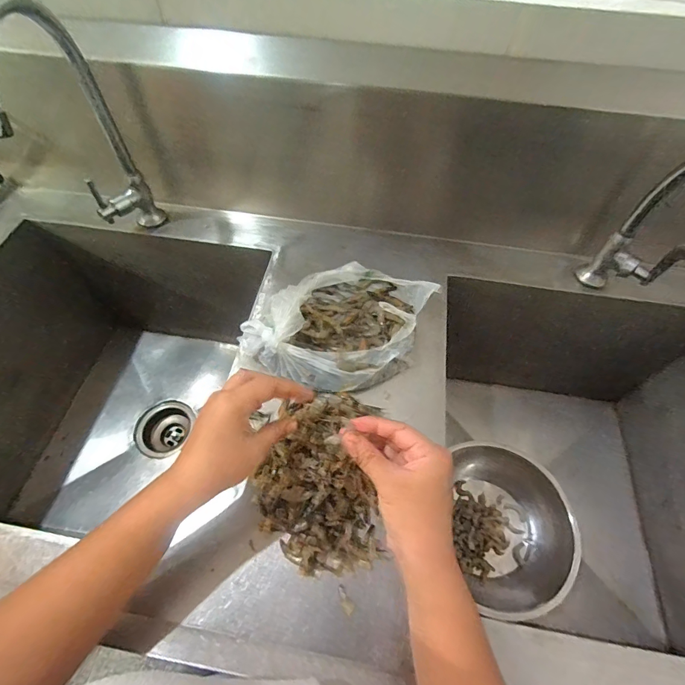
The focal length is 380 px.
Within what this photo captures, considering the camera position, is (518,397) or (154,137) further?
(518,397)

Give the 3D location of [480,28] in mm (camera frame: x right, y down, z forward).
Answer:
(147, -335, 410)

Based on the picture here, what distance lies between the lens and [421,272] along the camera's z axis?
555 mm

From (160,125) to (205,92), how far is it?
0.099 meters

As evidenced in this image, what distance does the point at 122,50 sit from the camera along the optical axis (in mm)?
503

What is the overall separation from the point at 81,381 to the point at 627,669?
88.3 cm

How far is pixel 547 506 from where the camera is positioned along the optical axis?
627 mm

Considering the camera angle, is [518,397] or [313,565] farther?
[518,397]

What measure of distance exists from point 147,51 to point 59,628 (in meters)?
0.625

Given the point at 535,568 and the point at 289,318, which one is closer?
the point at 289,318

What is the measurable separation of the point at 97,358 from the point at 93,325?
0.247 ft

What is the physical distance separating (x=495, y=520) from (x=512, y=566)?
0.070 m

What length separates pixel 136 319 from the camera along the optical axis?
820mm

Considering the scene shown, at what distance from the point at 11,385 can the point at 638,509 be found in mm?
1072

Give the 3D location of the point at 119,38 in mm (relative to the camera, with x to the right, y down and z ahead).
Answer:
(-286, -391, 493)

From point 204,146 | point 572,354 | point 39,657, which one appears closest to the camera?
point 39,657

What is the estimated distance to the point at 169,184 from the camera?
0.608 metres

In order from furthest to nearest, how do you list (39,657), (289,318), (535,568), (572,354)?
1. (572,354)
2. (535,568)
3. (289,318)
4. (39,657)

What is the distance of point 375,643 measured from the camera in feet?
1.075

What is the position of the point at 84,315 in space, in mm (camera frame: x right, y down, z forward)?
(-480, -51, 714)

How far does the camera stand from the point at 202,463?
28.9cm

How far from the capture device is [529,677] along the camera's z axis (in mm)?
325

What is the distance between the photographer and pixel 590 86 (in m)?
0.475
